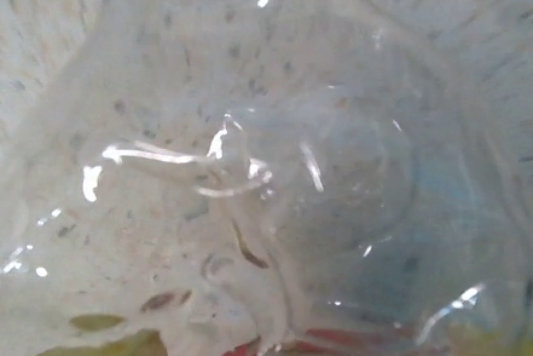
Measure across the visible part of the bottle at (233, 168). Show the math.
Actual size ≈ 14.9 cm
Edge pixels: (1, 168), (515, 168)
Apparent size = 515 - 1 = 514 px
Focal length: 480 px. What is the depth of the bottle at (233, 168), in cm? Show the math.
Distance = focal length * actual size / apparent size = 480 * 14.9 / 514 = 13.9 cm
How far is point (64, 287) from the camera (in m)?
0.129
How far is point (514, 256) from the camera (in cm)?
14.8
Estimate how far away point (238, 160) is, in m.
0.134
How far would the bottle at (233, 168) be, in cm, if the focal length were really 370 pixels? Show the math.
Distance = focal length * actual size / apparent size = 370 * 14.9 / 514 = 10.7 cm
